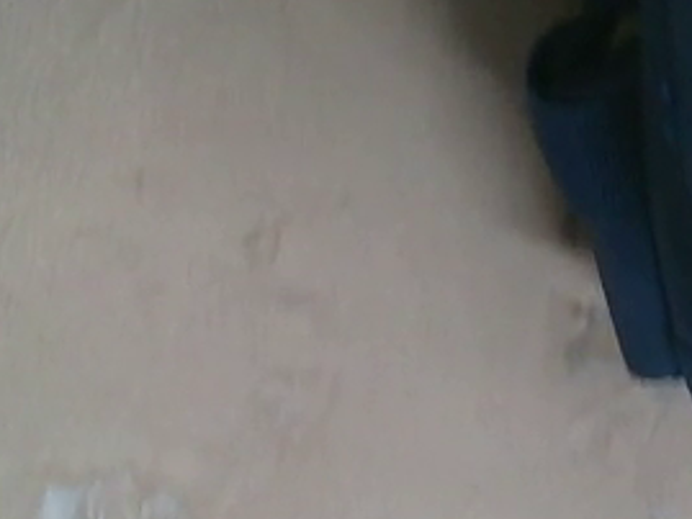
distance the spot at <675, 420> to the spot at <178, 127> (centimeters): 16.0
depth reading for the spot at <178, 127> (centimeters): 19.0
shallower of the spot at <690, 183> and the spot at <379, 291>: spot at <690, 183>
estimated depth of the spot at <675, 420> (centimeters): 26.9
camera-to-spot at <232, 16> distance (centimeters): 19.4
